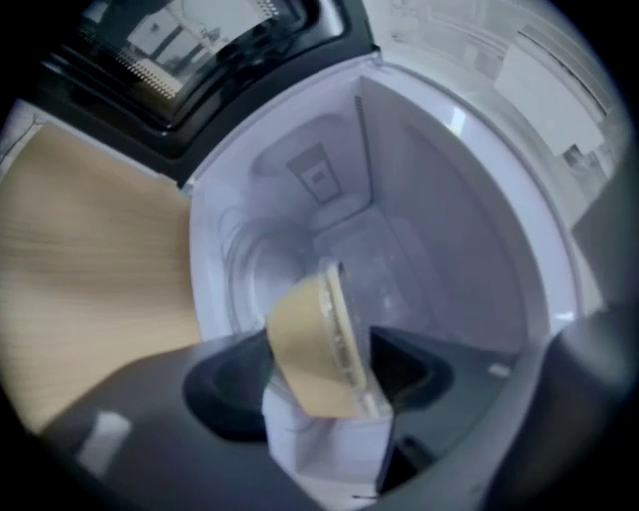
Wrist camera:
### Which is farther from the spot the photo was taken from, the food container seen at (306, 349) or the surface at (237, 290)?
surface at (237, 290)

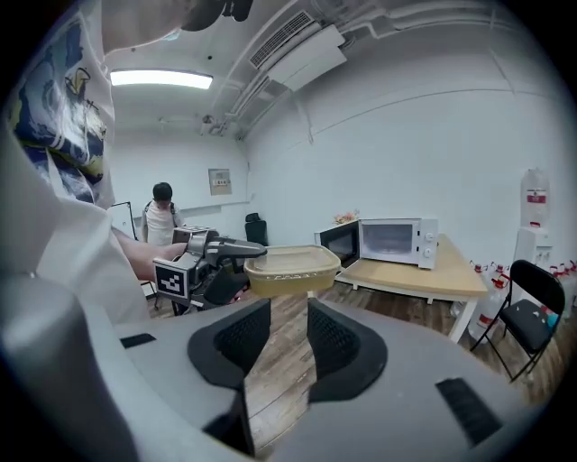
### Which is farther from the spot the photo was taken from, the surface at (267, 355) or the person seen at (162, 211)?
person seen at (162, 211)

